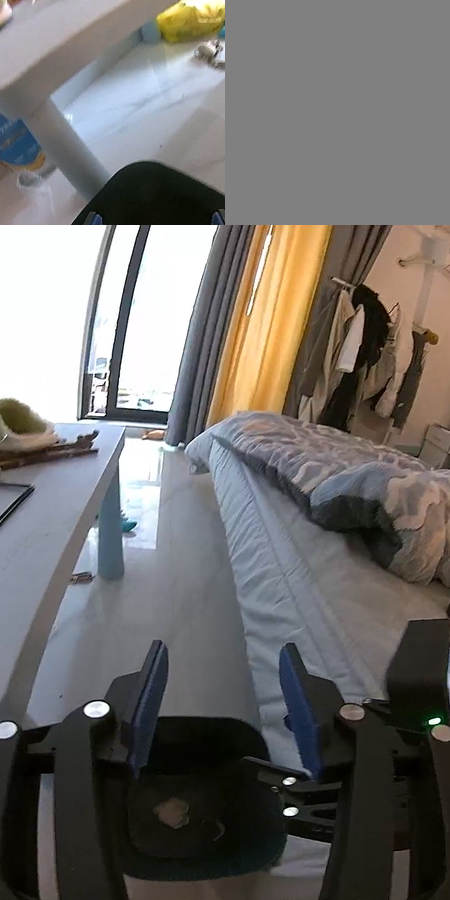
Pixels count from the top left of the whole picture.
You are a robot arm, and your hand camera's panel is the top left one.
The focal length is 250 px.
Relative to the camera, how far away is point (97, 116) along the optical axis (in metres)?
0.86

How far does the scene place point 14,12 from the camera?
50.1 cm

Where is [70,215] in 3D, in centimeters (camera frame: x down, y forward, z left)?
(27.0, 62.7, 12.0)

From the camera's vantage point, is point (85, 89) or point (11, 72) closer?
point (11, 72)

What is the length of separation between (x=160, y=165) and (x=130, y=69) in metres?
0.71

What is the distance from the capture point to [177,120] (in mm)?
728

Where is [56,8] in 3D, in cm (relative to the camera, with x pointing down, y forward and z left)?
(-17.3, 38.3, 9.7)

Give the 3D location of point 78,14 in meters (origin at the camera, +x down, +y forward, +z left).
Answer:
(-0.132, 0.318, 0.049)

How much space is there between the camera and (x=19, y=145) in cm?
66.9

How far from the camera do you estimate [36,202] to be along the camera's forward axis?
27.40 inches

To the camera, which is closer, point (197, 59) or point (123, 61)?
point (197, 59)

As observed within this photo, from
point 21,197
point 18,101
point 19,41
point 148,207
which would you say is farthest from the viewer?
point 21,197

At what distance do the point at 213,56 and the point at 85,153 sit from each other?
697 mm

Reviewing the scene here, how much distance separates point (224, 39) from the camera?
36.71 inches

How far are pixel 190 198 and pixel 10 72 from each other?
0.28m

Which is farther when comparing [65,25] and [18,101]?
[65,25]

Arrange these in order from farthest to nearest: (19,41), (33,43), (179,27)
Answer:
(179,27), (19,41), (33,43)

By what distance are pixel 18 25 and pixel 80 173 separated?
0.28m

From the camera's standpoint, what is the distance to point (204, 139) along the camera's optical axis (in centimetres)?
65.0

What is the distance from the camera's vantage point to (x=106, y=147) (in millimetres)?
752

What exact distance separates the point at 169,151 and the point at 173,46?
1.723 ft

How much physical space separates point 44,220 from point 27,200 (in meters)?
0.11

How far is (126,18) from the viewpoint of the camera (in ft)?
1.02
